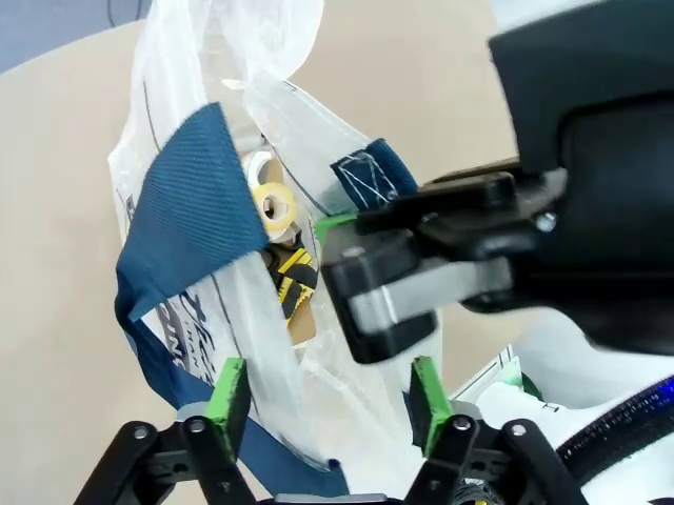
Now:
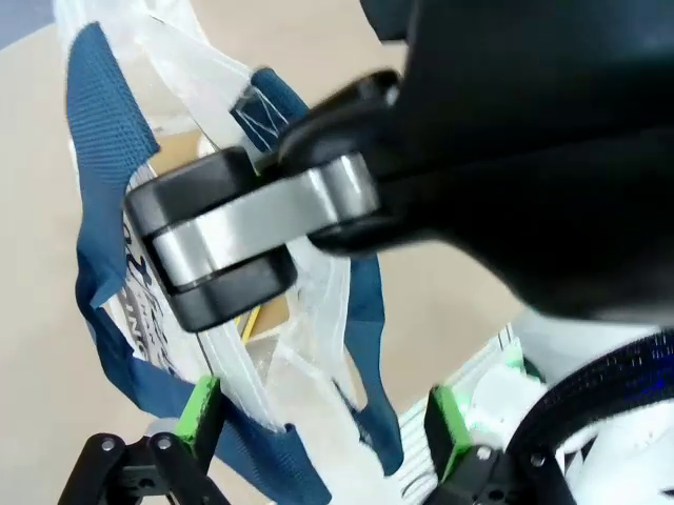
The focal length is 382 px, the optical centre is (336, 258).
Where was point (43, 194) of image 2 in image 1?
[80, 199]
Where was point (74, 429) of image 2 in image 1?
[86, 431]
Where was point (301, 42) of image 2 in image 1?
[337, 81]
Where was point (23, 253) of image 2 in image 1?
[54, 254]
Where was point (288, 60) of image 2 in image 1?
[323, 97]
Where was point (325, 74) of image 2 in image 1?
[357, 114]
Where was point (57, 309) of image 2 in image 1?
[83, 313]
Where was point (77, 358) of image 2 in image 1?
[98, 362]
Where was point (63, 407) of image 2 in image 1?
[78, 408]
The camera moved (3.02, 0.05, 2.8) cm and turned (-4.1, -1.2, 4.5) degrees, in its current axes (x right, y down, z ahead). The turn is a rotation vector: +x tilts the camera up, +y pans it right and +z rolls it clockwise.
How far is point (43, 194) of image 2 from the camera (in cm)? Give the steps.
In image 1: (80, 199)
Lens distortion: too large to triangulate
Depth by eye ≈ 27.8 cm
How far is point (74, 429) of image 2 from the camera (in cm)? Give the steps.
In image 1: (86, 431)
Lens distortion: too large to triangulate
Depth by eye ≈ 30.1 cm
